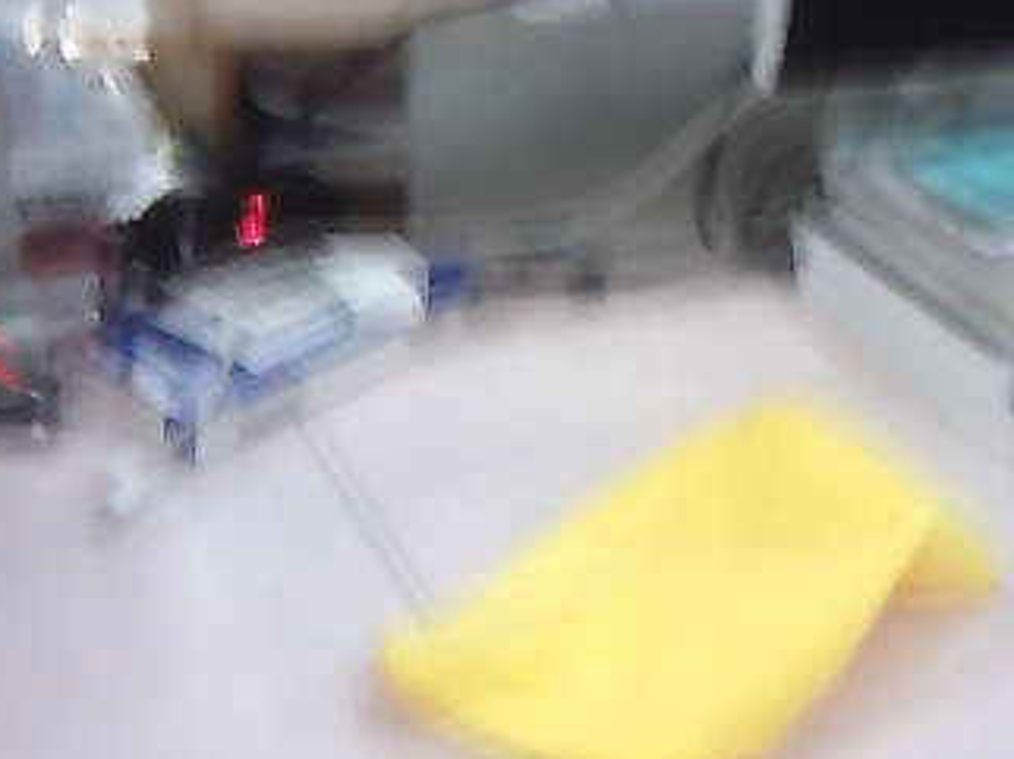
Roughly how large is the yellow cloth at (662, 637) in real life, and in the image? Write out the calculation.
Actual size ≈ 19.2 cm
Endpoints: (495, 752), (901, 475)
Size in pixels = √((901 − 495)² + (752 − 475)²) = 491 px
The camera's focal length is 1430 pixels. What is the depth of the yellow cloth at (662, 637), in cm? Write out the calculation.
Depth = focal length × actual size / size in pixels = 1430 × 19.2 / 491 = 55.9 cm
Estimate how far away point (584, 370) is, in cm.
75.8
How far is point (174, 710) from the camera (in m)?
0.509
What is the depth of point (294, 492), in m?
0.632
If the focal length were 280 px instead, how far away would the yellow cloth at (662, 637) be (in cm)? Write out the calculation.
Depth = focal length × actual size / size in pixels = 280 × 19.2 / 491 = 10.9 cm
